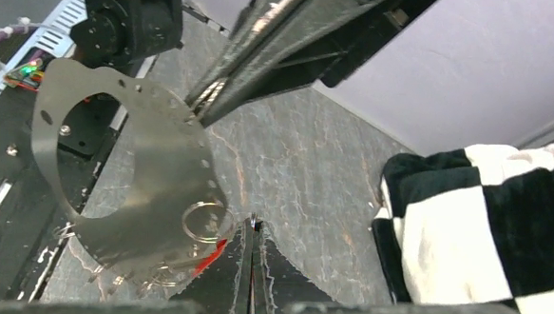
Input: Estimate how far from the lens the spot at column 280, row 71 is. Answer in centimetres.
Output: 19.1 centimetres
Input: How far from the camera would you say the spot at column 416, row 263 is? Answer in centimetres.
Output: 55.4 centimetres
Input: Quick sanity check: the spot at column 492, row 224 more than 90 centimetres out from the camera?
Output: No
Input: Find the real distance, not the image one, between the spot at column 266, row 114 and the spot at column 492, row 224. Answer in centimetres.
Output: 33.6 centimetres
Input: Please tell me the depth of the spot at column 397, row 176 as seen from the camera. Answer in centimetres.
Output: 67.8 centimetres
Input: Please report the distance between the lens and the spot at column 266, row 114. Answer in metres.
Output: 0.619 metres
